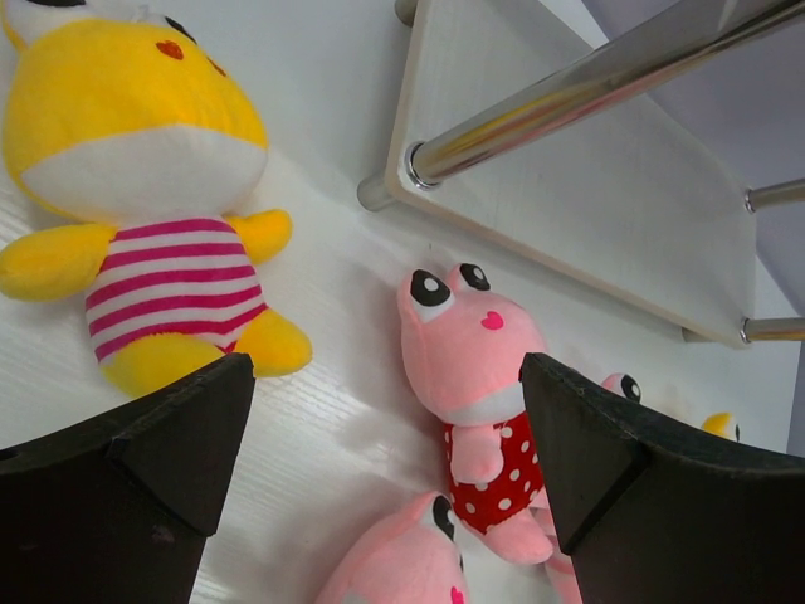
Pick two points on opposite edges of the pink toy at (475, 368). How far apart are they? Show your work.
True span ≈ 19.4 cm
Opposite edges: (465, 264), (493, 550)
Apparent span = √((493 − 465)² + (550 − 264)²) = 287 px
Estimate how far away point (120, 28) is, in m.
0.209
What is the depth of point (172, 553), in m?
0.100
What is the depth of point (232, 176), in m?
0.235
